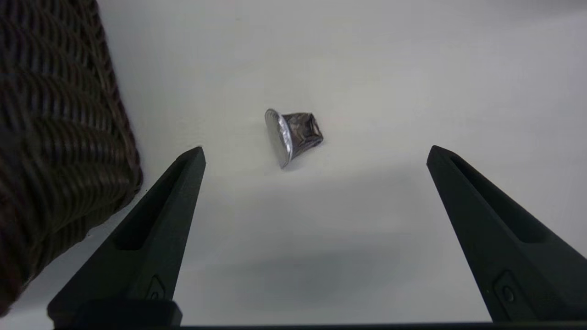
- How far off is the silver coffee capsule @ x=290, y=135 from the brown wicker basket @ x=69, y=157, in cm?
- About 10.5 centimetres
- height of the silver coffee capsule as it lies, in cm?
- About 2.7 centimetres
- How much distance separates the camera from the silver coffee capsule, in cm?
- About 16.6 centimetres
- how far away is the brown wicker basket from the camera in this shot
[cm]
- About 13.1 centimetres
